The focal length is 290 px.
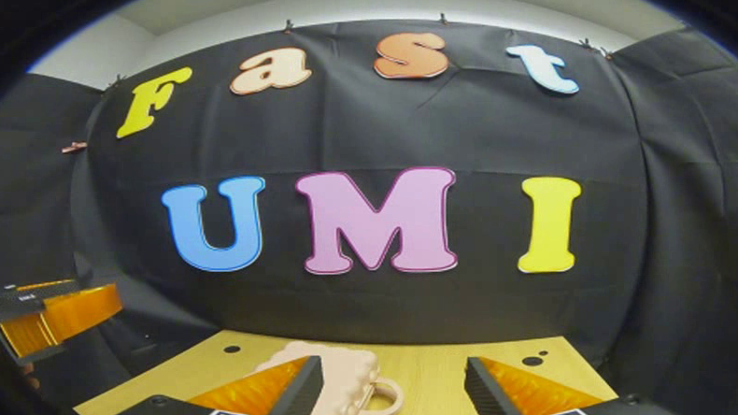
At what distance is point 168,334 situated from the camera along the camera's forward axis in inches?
27.64

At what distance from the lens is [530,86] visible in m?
0.582

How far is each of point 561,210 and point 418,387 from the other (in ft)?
1.969

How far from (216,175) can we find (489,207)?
714mm

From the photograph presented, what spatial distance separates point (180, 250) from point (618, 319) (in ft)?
4.807

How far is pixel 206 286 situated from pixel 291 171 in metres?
0.478

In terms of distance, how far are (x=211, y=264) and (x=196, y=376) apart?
1.212ft

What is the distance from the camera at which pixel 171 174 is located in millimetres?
666

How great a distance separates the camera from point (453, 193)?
0.624 meters

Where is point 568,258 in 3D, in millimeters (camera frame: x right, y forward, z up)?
(530, 600, -122)

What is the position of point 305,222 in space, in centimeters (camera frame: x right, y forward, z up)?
(-15.1, 67.1, -3.8)

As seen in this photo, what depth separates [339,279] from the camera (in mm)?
674

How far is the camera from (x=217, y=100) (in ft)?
2.241

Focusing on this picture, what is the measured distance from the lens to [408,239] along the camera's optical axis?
0.643 meters

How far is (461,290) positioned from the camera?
2.110 ft

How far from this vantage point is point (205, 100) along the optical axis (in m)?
0.672

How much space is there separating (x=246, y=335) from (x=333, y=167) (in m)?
0.637

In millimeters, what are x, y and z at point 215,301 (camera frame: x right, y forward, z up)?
(-487, 735, -299)
